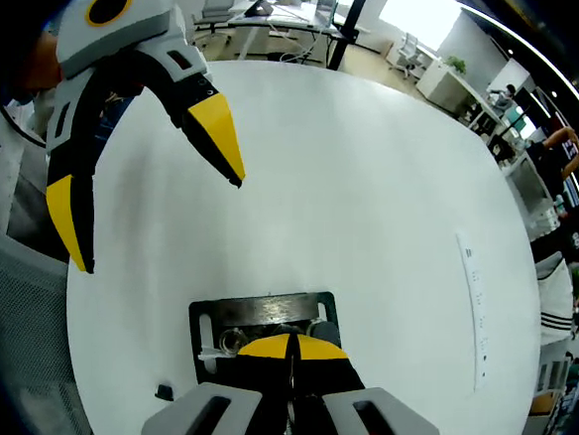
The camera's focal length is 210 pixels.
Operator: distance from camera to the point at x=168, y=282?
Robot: 17.5 cm
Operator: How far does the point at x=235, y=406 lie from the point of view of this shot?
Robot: 4.1 cm
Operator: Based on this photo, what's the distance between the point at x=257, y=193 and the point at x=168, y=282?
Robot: 13.8 cm
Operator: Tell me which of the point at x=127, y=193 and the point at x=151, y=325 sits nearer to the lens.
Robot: the point at x=151, y=325
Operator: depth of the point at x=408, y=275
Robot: 22.7 cm
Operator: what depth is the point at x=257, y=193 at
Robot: 23.7 cm
